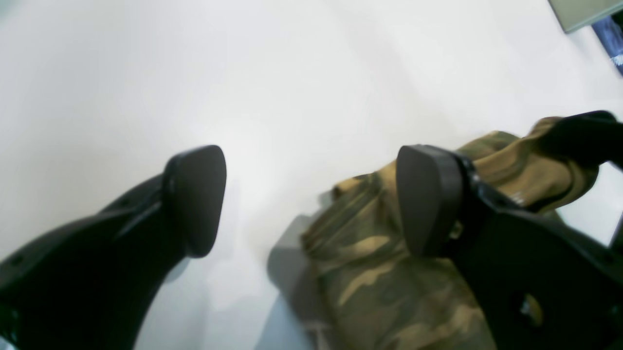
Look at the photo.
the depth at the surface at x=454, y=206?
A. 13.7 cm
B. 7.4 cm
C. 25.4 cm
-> B.
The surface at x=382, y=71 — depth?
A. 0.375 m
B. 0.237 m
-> B.
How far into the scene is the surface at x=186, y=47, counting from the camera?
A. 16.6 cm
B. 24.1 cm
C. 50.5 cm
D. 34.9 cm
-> A.
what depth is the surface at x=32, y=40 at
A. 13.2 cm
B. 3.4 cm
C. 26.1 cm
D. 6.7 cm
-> A.
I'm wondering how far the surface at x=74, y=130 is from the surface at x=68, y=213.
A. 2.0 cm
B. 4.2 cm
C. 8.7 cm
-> B.
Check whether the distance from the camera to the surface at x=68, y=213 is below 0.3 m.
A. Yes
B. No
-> A.
